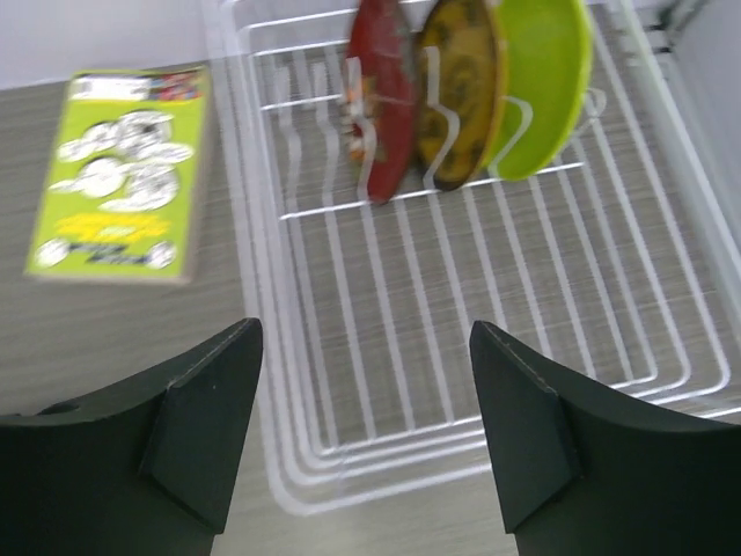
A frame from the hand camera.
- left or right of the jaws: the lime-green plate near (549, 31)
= right
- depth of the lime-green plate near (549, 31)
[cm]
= 32.4
